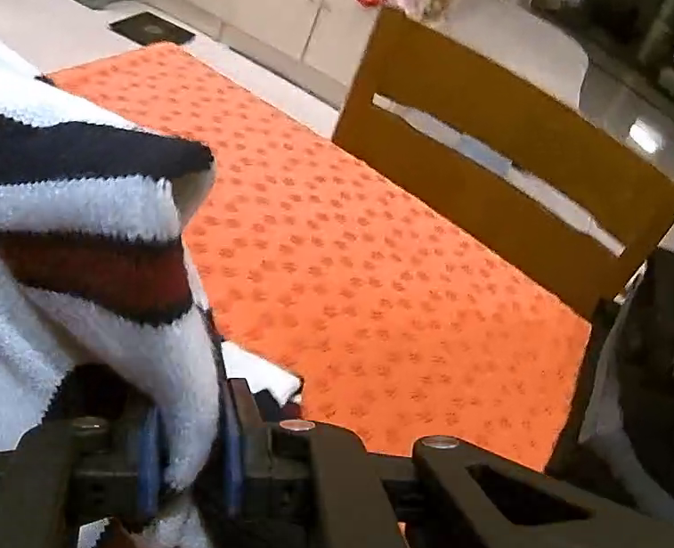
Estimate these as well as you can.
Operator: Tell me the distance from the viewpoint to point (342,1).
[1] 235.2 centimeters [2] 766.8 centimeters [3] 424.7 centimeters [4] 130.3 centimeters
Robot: 1
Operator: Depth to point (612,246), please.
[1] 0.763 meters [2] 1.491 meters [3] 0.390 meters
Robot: 1
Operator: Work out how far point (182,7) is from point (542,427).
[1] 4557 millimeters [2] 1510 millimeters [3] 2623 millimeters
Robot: 3
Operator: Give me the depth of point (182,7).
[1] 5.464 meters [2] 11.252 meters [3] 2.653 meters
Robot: 3
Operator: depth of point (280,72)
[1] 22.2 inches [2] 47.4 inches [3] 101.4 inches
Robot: 3
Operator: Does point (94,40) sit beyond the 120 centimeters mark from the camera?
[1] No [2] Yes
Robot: 2
